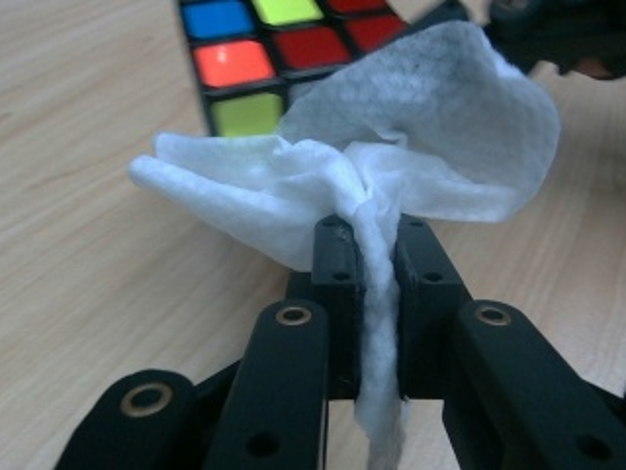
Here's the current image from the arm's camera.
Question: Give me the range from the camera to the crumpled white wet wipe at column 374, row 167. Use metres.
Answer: 0.095 m

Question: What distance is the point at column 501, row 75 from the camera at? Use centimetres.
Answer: 8.6 cm

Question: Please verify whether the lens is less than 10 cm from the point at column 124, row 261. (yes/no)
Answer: no

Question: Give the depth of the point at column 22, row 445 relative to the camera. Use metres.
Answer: 0.133 m

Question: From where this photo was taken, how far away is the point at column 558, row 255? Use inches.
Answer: 7.1 in

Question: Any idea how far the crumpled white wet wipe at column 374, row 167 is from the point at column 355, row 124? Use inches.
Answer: 0.4 in

